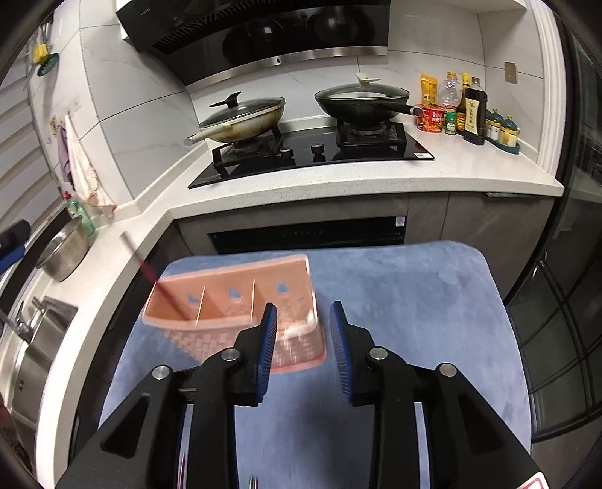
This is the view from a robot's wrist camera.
Q1. Please report the distance between the lens and the spot at 264,138. Answer in mm. Leave out the unit.
A1. 764

Q2. Please report the distance between the lens and the spot at 348,306. Answer in mm. Leave out the unit.
A2. 345

Q3. Please report the distance between the lens and the spot at 166,351. Answer in mm. Leave out the unit.
A3. 332

Q4. Please report the distance between the lens and the spot at 380,283. Answer in mm. Leave out the unit.
A4. 362

Q5. Please report the distance between the lens and the spot at 256,432. Answer in mm. Leave out the unit.
A5. 229

Q6. Please report the distance between the lens and the spot at 333,383. Answer in mm. Leave out the unit.
A6. 265

